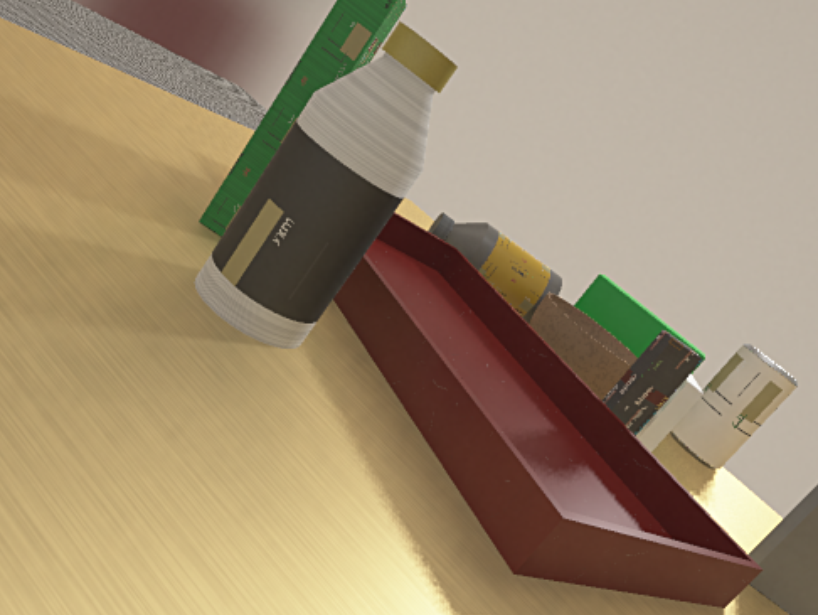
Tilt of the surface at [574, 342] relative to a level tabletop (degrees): 85
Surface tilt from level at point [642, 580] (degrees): 90
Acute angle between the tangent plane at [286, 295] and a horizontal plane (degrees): 90
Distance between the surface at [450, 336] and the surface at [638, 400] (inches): 6
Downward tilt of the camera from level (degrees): 14
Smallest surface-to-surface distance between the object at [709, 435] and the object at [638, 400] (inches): 9
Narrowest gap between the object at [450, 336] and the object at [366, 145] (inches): 2
